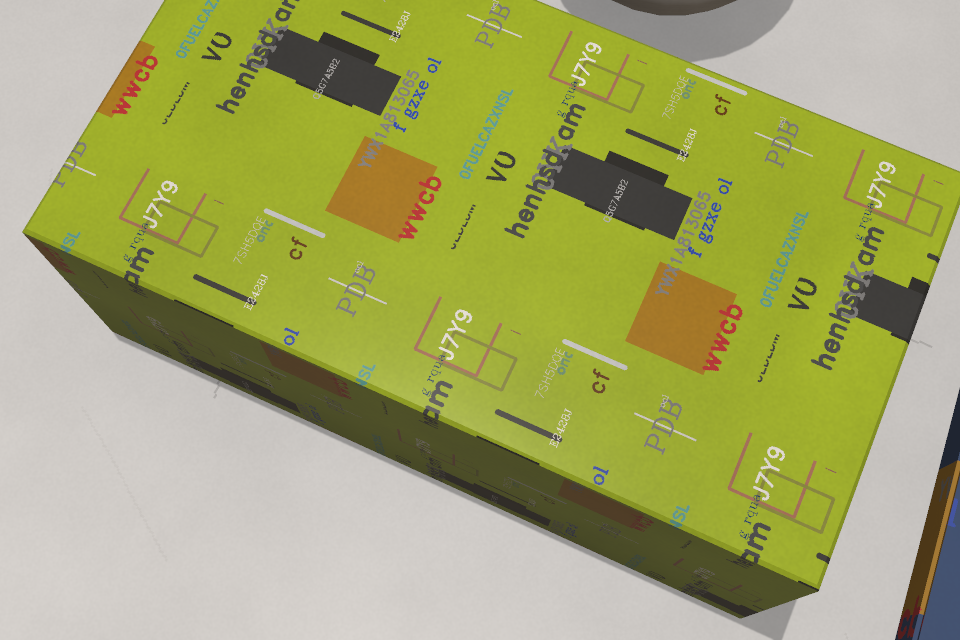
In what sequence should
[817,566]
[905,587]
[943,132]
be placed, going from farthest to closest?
[943,132] → [905,587] → [817,566]

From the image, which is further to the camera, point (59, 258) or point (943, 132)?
point (943, 132)

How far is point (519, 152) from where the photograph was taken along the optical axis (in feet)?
0.786

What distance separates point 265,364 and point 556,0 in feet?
0.443

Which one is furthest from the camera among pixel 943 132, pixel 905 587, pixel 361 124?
pixel 943 132

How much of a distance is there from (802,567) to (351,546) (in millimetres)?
107

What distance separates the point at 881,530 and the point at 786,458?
7.5 cm

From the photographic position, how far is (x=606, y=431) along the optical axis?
0.223 meters

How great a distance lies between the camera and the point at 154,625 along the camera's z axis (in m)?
0.275

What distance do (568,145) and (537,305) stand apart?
0.109 ft

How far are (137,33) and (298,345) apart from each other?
0.437ft

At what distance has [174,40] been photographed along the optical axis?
24.6 centimetres

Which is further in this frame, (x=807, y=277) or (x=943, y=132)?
(x=943, y=132)

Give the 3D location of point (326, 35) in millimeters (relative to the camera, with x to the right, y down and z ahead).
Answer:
(-30, -56, 247)

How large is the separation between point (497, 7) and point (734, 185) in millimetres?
59

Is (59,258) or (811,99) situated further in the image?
(811,99)

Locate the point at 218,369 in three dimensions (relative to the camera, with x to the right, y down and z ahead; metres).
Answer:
(-0.058, 0.011, 0.278)

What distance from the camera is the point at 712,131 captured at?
9.51 inches

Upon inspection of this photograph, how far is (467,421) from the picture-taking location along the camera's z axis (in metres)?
0.223

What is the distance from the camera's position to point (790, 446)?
0.223 metres

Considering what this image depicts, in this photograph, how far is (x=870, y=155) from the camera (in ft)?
0.789

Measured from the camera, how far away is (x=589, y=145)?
0.788 feet

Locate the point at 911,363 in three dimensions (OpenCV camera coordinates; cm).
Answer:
(10.3, 1.0, 29.6)
